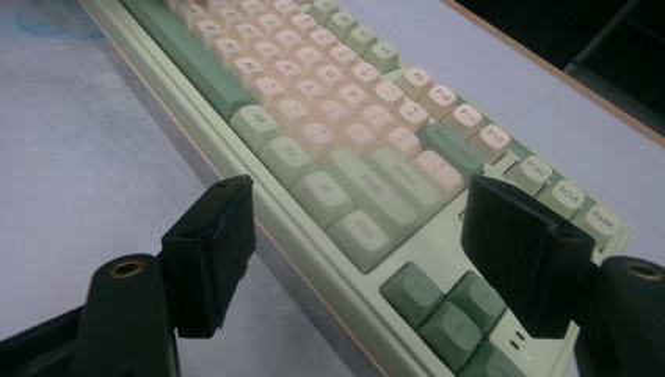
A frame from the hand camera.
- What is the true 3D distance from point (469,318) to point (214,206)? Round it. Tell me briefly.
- roughly 4 in
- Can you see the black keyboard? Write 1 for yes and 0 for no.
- 0
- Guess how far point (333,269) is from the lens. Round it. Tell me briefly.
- 5 in, roughly.
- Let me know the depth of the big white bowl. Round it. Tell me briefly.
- I can't spot any big white bowl.
